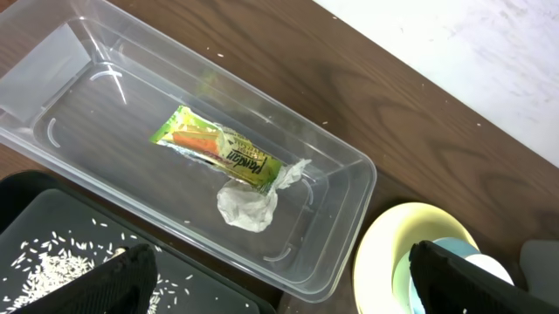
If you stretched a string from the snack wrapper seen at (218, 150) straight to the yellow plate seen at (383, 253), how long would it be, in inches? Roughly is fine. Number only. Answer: 9
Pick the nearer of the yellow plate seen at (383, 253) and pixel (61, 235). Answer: pixel (61, 235)
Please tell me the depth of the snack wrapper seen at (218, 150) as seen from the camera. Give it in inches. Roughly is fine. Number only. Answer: 12
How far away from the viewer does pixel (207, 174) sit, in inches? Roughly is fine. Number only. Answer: 12
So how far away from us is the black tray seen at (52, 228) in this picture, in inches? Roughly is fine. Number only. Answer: 10
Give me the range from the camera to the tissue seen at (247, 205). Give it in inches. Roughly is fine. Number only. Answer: 11
